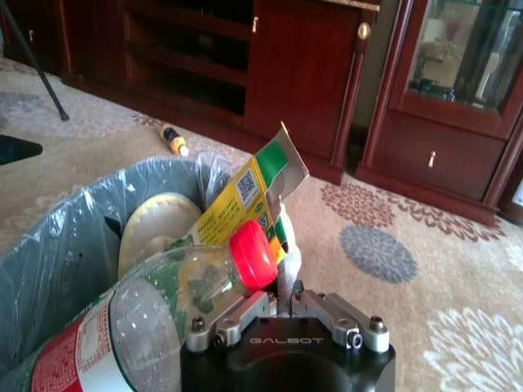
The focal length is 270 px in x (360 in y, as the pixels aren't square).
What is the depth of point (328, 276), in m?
0.739
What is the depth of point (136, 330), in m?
0.146
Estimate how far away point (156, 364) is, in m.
0.144
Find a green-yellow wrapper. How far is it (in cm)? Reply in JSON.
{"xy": [245, 191], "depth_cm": 21.9}
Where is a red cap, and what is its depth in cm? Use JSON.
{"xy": [252, 254], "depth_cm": 15.7}
